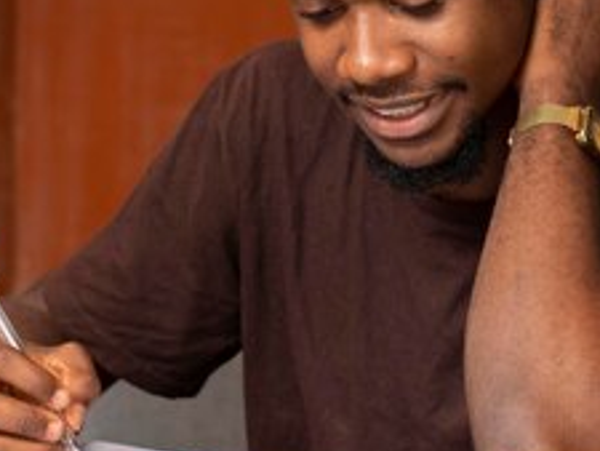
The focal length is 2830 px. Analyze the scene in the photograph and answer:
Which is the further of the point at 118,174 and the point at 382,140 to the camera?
the point at 118,174

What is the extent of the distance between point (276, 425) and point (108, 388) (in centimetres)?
17

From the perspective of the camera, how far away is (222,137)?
2527 millimetres

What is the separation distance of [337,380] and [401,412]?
0.08 m

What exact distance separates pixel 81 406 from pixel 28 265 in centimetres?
178

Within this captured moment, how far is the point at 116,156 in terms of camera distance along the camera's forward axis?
387 centimetres

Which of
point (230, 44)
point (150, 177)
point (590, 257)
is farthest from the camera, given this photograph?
point (230, 44)

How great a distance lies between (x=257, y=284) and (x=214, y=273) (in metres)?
0.05

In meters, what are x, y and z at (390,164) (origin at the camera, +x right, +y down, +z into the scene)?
(0.07, -0.05, 2.30)

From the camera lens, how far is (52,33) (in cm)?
393

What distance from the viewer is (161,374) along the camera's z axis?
8.46 ft

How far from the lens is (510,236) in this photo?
2.18 m

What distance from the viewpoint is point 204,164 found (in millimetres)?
2534

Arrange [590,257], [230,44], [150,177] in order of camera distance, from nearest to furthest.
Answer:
1. [590,257]
2. [150,177]
3. [230,44]

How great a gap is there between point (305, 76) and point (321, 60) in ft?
0.96

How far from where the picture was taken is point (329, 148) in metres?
2.47

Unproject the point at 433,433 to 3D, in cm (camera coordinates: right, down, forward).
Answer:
(11, 17, 235)

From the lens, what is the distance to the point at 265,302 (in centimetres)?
253

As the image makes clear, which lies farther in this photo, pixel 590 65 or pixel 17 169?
pixel 17 169

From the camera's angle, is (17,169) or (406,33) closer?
(406,33)

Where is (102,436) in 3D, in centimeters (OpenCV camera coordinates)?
(-18, 19, 256)

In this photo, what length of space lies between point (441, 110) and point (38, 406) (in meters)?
0.39

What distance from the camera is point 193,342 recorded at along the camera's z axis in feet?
8.43
